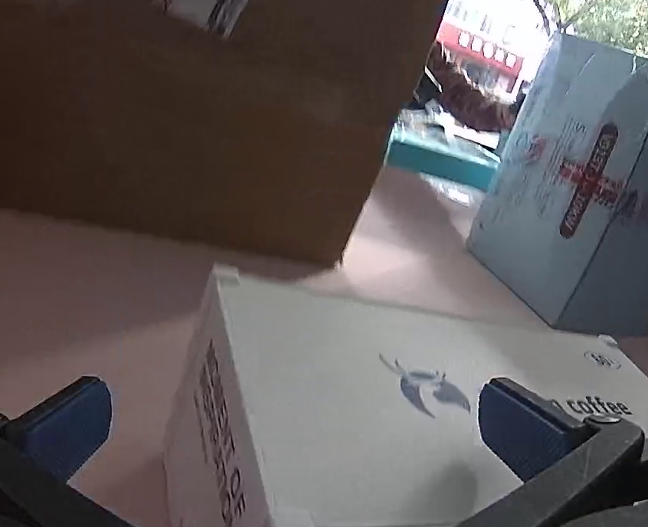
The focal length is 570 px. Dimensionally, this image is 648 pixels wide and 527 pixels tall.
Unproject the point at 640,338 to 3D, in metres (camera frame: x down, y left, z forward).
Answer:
(0.092, -0.381, 0.611)

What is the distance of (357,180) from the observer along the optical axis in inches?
17.58

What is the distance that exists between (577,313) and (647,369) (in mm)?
107

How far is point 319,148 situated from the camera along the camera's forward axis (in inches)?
16.61

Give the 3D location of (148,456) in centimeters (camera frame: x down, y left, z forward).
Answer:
(8.4, 7.5, 23.1)

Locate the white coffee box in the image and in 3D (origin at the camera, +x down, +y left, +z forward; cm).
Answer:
[391, 429], at (4.4, -1.8, 14.7)

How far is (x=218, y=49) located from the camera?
14.16 inches

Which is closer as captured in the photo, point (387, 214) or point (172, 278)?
point (172, 278)

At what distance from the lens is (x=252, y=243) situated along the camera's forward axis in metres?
0.449

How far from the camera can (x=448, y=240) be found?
0.681 metres

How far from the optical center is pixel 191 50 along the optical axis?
35.4cm

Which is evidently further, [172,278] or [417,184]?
[417,184]

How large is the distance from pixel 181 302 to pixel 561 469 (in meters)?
0.300

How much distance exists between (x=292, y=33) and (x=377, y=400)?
0.292m

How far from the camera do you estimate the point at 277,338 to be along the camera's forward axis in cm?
17.3

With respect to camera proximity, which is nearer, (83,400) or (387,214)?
(83,400)

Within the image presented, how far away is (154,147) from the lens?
15.01 inches

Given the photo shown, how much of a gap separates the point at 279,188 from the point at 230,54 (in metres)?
0.111
